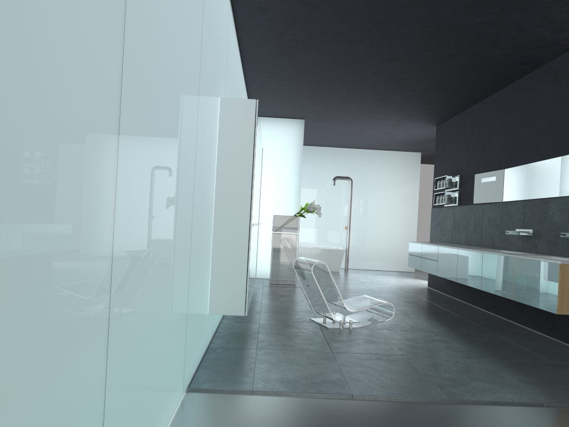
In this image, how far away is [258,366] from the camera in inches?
179

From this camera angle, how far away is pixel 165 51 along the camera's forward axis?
2.51 m

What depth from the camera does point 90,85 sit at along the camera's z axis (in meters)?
1.53

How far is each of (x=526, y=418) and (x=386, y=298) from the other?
5.77 m

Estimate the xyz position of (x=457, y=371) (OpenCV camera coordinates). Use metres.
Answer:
(1.65, 1.41, 4.71)

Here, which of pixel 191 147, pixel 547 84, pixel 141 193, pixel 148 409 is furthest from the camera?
pixel 547 84

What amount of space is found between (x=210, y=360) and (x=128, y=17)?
3.45 m

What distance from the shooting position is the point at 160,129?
2.50 meters

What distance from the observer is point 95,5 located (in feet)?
5.02

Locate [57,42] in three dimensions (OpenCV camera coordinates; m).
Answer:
(-0.59, -0.47, 1.28)

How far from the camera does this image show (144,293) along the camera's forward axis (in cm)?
234

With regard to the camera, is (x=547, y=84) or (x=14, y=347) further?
(x=547, y=84)

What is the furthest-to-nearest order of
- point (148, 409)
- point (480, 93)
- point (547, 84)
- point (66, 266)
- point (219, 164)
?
point (480, 93) → point (547, 84) → point (219, 164) → point (148, 409) → point (66, 266)

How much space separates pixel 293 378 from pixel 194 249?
56.1 inches

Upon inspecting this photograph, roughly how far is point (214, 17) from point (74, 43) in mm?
3205

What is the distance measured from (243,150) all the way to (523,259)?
11.8 feet

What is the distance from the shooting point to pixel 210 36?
4.11 metres

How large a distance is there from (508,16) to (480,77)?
7.41 feet

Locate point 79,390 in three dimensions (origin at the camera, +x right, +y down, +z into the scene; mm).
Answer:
(-655, 530, 1575)

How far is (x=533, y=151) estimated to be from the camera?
7.23 metres

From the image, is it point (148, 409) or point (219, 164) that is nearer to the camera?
point (148, 409)

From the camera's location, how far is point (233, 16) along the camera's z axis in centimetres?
590

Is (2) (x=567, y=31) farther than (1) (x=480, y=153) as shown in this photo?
No
